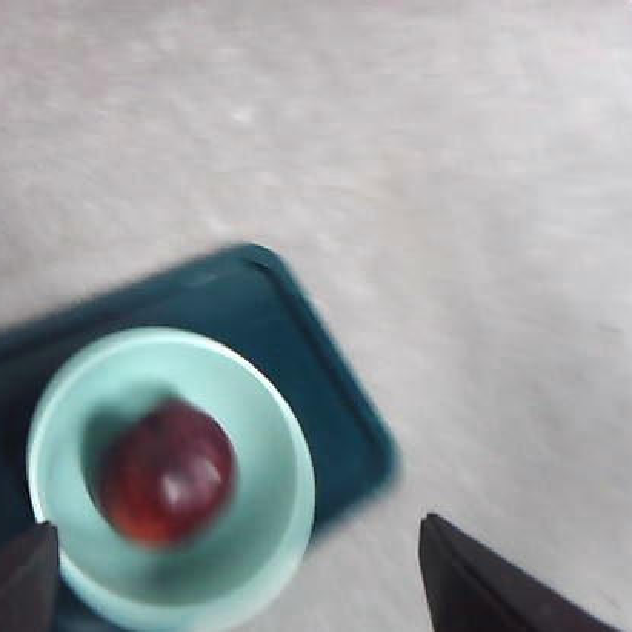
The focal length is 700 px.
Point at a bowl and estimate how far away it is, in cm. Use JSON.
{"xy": [282, 448], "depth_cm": 32.6}
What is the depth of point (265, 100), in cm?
47.3
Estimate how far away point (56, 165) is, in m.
0.392
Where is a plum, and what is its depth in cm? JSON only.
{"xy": [169, 472], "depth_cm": 29.3}
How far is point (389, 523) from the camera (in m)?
0.390
